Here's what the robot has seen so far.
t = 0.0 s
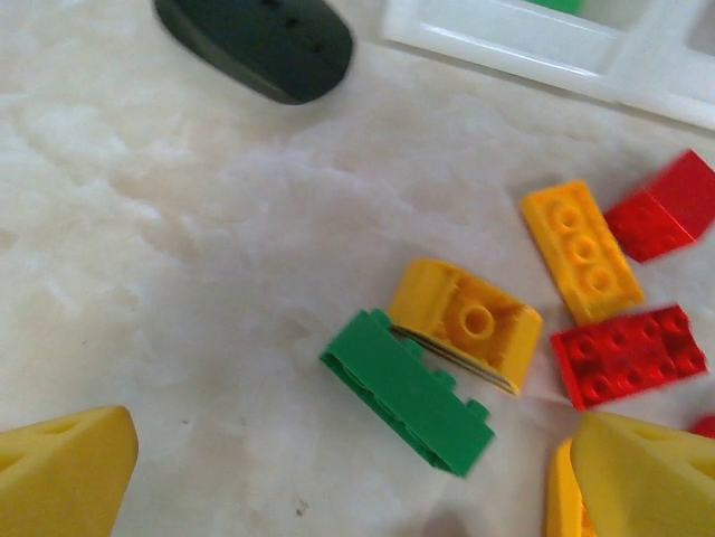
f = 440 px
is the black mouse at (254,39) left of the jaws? Yes
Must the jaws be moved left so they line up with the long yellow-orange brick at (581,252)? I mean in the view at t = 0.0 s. No
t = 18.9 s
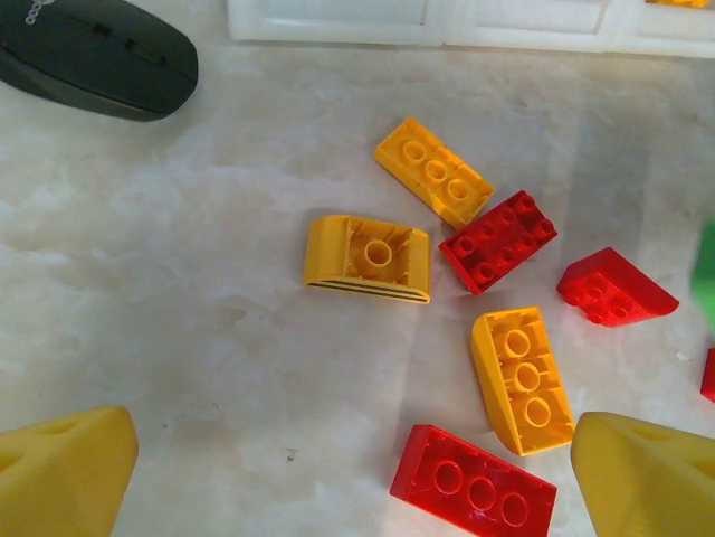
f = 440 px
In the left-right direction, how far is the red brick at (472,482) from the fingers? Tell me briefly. Probably 0.050 metres to the right.
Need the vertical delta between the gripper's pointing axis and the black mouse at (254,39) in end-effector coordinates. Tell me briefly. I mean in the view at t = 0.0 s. Shift 0.079 metres up to line up.
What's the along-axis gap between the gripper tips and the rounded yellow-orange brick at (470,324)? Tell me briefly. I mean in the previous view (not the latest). Looks like 0.080 metres.
